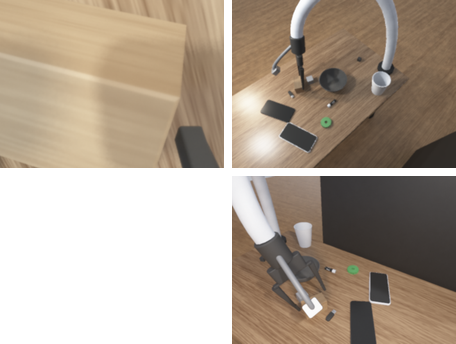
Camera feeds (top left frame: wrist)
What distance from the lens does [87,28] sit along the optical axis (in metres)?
0.111

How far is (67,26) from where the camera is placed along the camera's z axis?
11.0 cm

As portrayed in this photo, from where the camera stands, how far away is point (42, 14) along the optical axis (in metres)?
0.115

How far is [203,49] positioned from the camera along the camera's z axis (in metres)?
0.130

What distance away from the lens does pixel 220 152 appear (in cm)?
15.2

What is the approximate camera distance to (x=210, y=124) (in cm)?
14.6

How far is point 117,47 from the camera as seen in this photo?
0.103 m
